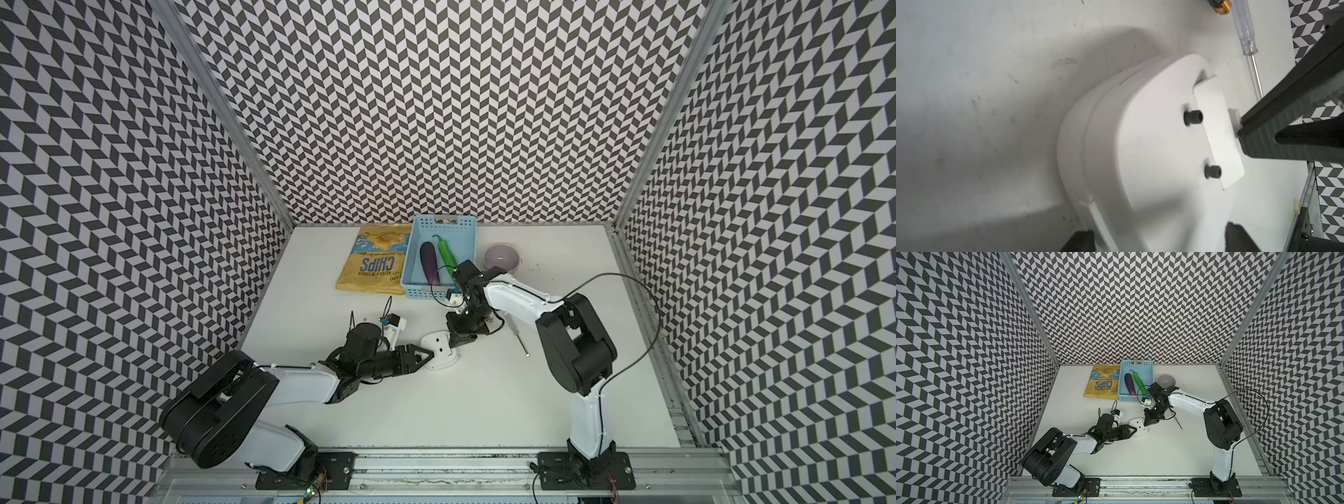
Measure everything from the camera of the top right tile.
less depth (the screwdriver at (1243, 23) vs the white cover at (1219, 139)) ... the white cover
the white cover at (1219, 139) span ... 0.06m
